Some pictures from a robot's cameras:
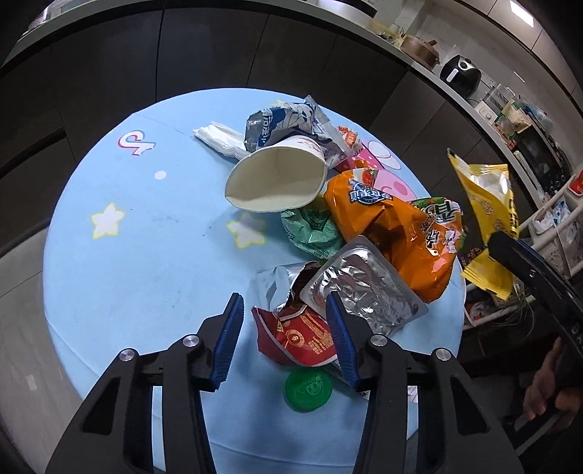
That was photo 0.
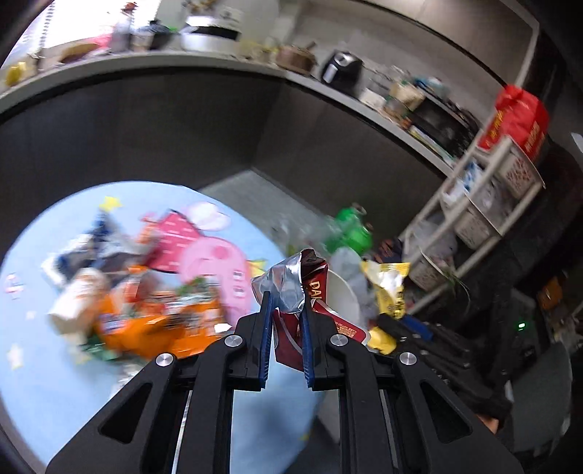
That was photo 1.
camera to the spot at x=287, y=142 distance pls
Maybe 136.2 centimetres.

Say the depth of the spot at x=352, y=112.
Somewhere near 105.7 centimetres.

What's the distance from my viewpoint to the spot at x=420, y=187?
It's roughly 106.8 centimetres from the lens.

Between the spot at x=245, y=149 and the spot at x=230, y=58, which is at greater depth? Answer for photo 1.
I'd go with the spot at x=245, y=149.

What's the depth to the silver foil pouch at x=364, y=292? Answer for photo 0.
About 15.9 centimetres.

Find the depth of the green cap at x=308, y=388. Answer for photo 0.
The green cap at x=308, y=388 sits about 14.1 centimetres away.

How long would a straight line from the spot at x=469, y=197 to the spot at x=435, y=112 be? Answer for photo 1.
88.9 centimetres or so.

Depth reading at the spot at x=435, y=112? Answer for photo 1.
Roughly 101.0 centimetres.

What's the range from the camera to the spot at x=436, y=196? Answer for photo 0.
117.5 centimetres.

